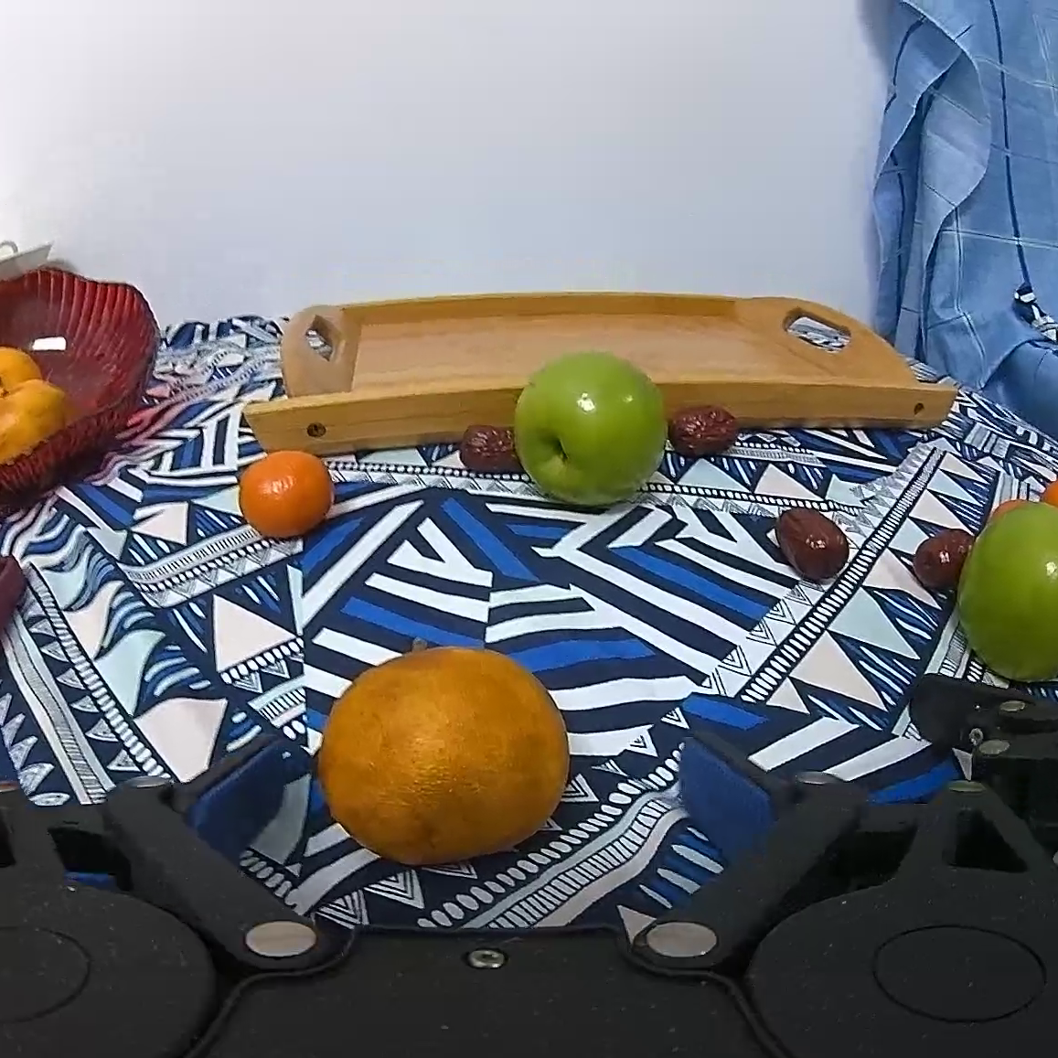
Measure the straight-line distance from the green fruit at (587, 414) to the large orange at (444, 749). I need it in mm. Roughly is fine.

146 millimetres

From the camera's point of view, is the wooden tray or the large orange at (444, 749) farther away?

the wooden tray

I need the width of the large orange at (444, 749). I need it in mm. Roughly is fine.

47 millimetres

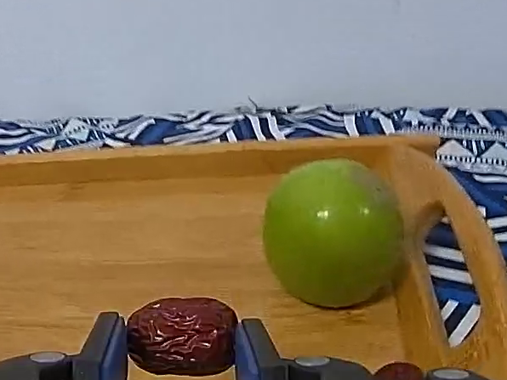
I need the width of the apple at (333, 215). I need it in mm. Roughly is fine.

55 millimetres

